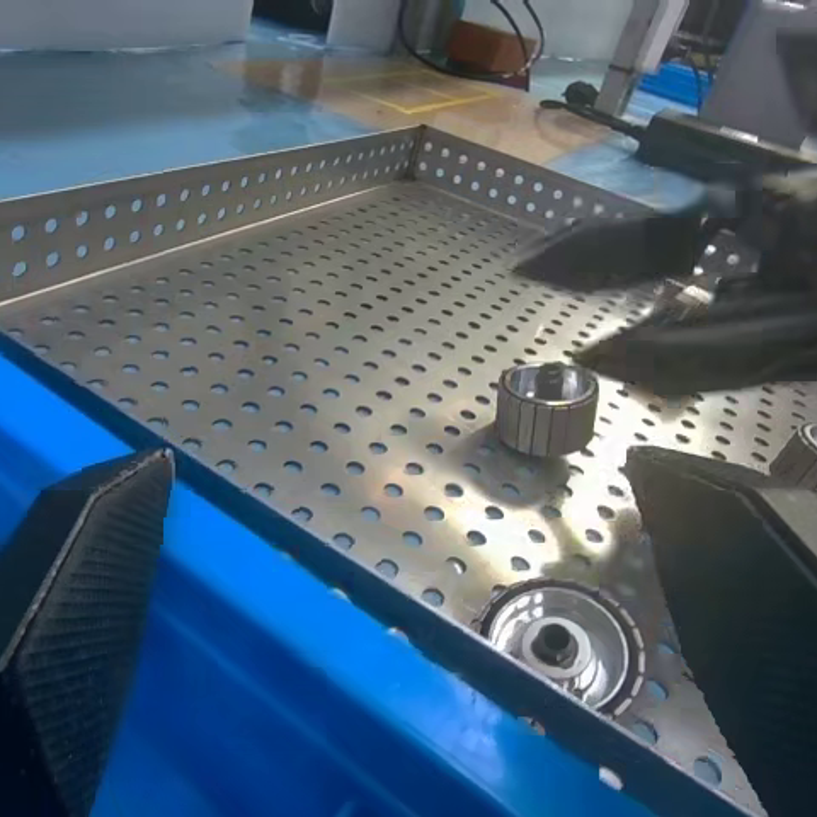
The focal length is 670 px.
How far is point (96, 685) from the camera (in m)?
0.072
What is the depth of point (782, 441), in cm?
29.2
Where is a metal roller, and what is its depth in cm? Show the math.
Pixel: (548, 400)
Edge pixels: (497, 409), (596, 409)
Span in the image = 596 - 497 = 99 px
Real span ≈ 3.4 cm
Depth = focal length · real span / span in the image = 670 · 3.4 / 99 = 23.0 cm
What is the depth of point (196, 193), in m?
0.335
